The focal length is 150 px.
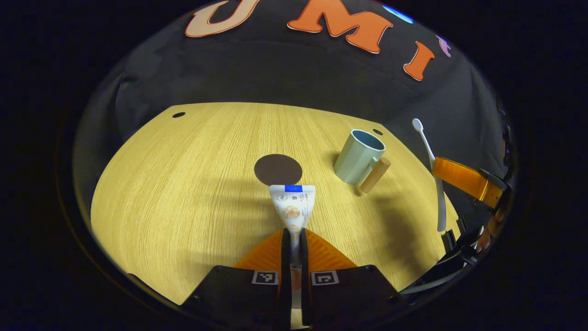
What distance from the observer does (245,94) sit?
0.530 m

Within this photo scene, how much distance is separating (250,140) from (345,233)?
30.6 cm

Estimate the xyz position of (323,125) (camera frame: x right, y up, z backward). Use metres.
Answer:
(0.099, 0.176, -0.497)

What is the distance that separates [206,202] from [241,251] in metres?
0.102

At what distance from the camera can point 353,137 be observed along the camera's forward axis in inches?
9.52

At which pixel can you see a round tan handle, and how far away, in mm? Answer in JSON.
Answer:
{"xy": [374, 175], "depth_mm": 223}

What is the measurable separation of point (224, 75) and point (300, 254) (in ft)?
2.181

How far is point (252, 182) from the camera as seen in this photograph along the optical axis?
247 mm

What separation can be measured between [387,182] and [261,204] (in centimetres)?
31.1

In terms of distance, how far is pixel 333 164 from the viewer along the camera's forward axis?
332 mm

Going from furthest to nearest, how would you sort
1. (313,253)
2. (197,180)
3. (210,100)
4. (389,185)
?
(210,100) > (389,185) > (197,180) > (313,253)

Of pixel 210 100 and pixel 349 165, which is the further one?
pixel 210 100

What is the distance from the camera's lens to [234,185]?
233 mm

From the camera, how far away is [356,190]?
0.282 m

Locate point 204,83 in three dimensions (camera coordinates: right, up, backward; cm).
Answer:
(-38.1, 40.7, -42.5)

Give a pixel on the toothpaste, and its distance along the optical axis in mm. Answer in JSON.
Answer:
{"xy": [292, 207], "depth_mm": 130}

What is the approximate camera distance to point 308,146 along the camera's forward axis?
369 mm

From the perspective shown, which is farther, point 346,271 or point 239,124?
point 239,124

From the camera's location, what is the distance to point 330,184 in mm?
280
